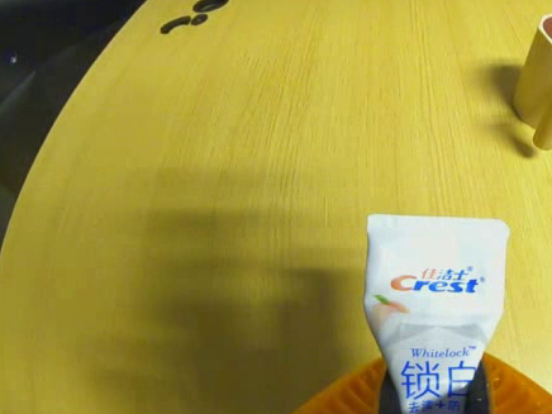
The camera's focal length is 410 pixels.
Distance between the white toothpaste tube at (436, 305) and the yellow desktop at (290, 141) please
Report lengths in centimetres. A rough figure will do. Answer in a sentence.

The vector from the white toothpaste tube at (436, 305) to the yellow desktop at (290, 141) has a length of 27 cm.

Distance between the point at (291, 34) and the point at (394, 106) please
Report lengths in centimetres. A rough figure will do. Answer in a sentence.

The vector from the point at (291, 34) to the point at (394, 106) has a length of 18 cm.

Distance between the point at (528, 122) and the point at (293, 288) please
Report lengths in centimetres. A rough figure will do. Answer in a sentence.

The vector from the point at (528, 122) to the point at (293, 288) has a length of 27 cm.

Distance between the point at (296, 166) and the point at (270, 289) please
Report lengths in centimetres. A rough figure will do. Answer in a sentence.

The vector from the point at (296, 166) to the point at (270, 289) has a length of 12 cm.

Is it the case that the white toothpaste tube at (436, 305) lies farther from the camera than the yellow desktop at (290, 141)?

no

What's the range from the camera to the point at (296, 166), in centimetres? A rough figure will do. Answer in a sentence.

Seen from the camera, the point at (296, 166) lies at a depth of 35 cm.

